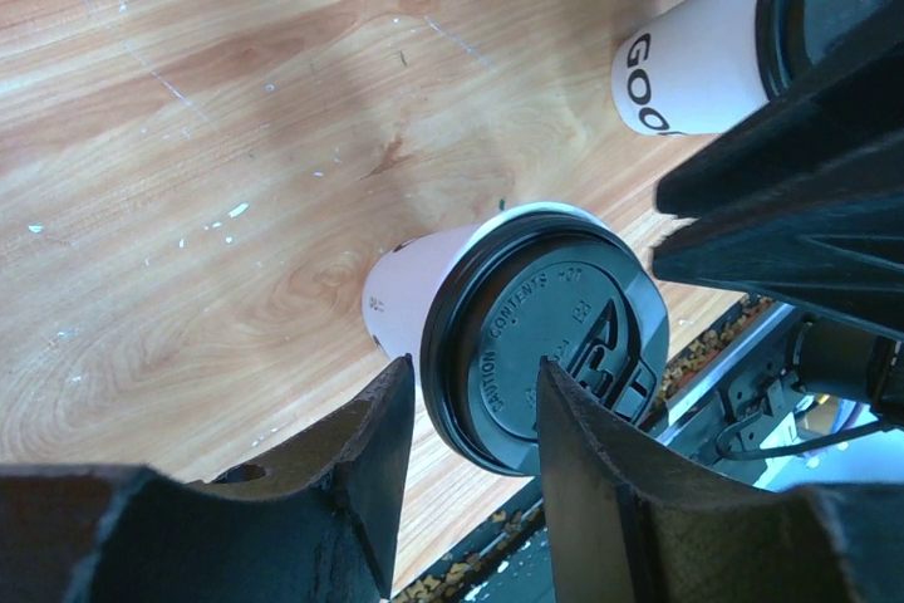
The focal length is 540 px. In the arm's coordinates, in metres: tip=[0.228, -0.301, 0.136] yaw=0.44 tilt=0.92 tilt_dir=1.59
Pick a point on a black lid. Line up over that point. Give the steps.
Black lid: at (550, 294)
Where the gripper would land: (459, 364)
Gap right in the picture ≈ 0.028 m
Gap up in the picture ≈ 0.020 m
Picture right, in the arm's axes = (cos(yaw), sin(yaw)) = (cos(0.44), sin(0.44)) = (0.905, 0.426)
Picture up, in the arm's axes = (-sin(yaw), cos(yaw)) = (-0.426, 0.905)
Move = gap right * picture right + gap up * picture up = 0.028 * (0.905, 0.426) + 0.020 * (-0.426, 0.905) = (0.017, 0.030) m
New position = tip + move = (0.228, -0.301) + (0.017, 0.030) = (0.245, -0.271) m
Length of the move = sqrt(0.017^2 + 0.030^2) = 0.034 m
Lined up already (within 0.02 m)? 0.034 >= 0.02, so no
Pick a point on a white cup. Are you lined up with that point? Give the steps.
White cup: at (687, 81)
Where the gripper would land: (459, 364)
Gap right in the picture ≈ 0.155 m
Gap up in the picture ≈ 0.123 m
Picture right, in the arm's axes = (cos(yaw), sin(yaw)) = (cos(0.44), sin(0.44)) = (0.905, 0.426)
Picture up, in the arm's axes = (-sin(yaw), cos(yaw)) = (-0.426, 0.905)
Move = gap right * picture right + gap up * picture up = 0.155 * (0.905, 0.426) + 0.123 * (-0.426, 0.905) = (0.088, 0.177) m
New position = tip + move = (0.228, -0.301) + (0.088, 0.177) = (0.316, -0.124) m
Length of the move = sqrt(0.088^2 + 0.177^2) = 0.198 m
Lined up (within 0.02 m)? 0.198 >= 0.02, so no
